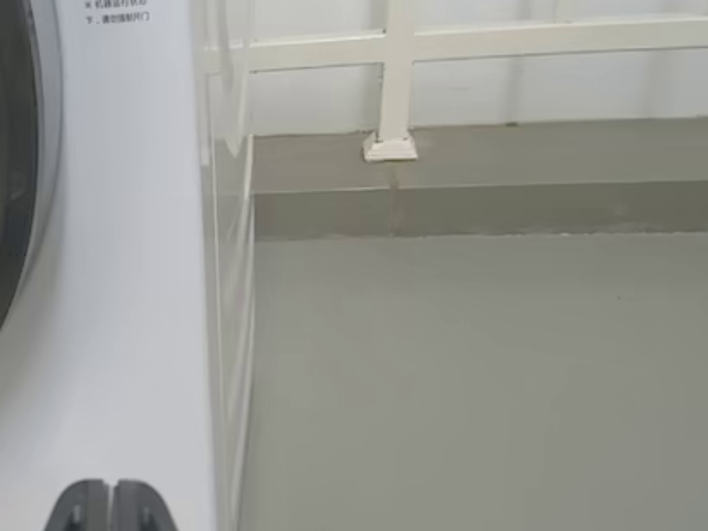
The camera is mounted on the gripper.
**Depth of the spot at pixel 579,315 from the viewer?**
Roughly 103cm.

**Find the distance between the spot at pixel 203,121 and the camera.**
Roughly 39cm.

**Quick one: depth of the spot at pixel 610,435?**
Roughly 84cm.

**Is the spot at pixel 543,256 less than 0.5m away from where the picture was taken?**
No.

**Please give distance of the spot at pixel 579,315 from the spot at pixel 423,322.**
Roughly 16cm.

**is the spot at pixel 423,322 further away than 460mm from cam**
Yes.

